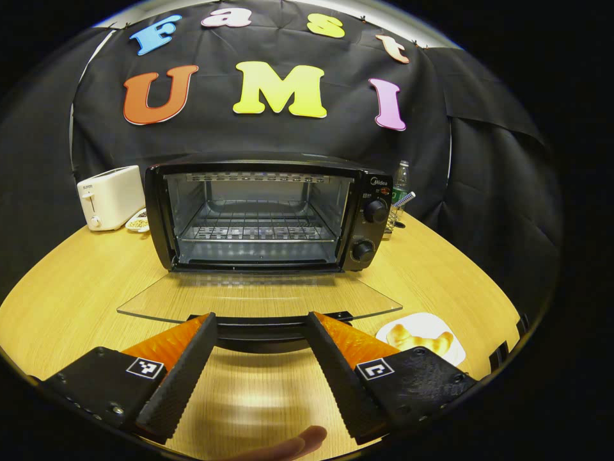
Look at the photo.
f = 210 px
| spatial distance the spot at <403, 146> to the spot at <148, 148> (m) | 0.956 |
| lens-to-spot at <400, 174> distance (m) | 0.532 |
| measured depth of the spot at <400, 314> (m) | 0.255 |
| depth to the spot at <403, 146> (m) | 0.706 |
